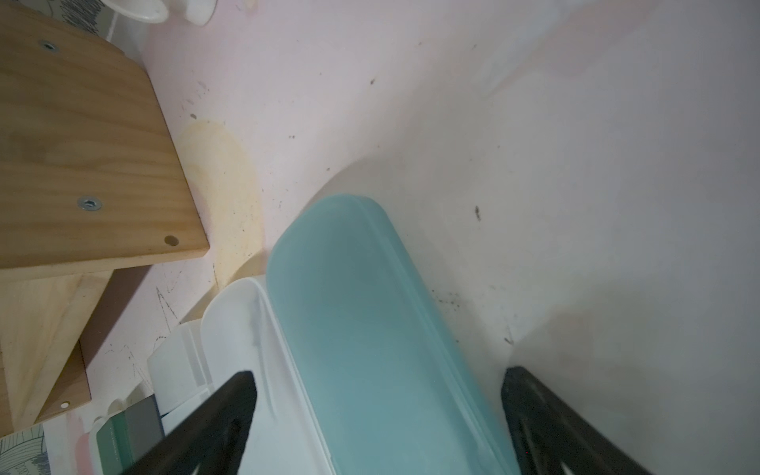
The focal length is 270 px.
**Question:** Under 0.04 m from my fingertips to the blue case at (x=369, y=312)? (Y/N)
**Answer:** Y

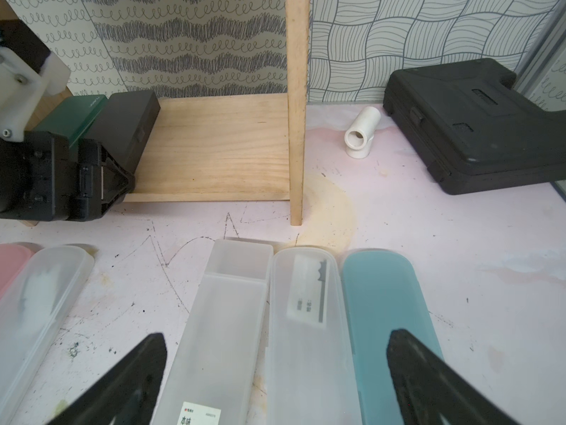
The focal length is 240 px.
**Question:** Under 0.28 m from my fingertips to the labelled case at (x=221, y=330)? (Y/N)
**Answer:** Y

